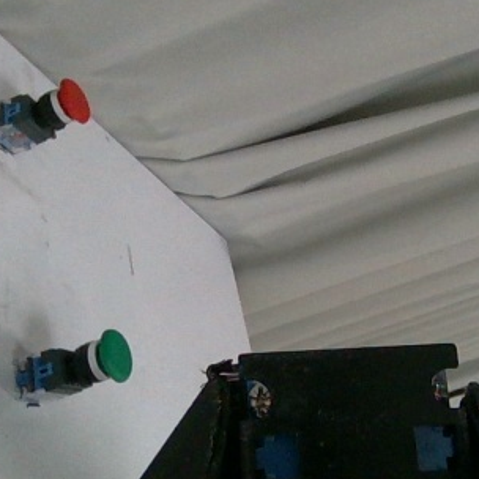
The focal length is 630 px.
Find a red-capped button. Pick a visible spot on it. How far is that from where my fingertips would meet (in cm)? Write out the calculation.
Where the fingertips would meet: at (336, 378), depth ~ 10.2 cm
Red-capped button: at (71, 96), depth ~ 50.5 cm
Forward = object depth - fingertip depth = 50.5 - 10.2 = 40.3 cm
Right of the fingertips ~ -17.8 cm
Down from the fingertips ~ -14.2 cm
Total distance = sqrt(forward**2 + right**2 + down**2) = sqrt(40.3**2 + (-17.8)**2 + (-14.2)**2) = 46.3 cm
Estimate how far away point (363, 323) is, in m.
1.344
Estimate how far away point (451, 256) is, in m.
1.166
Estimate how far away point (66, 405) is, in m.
0.483
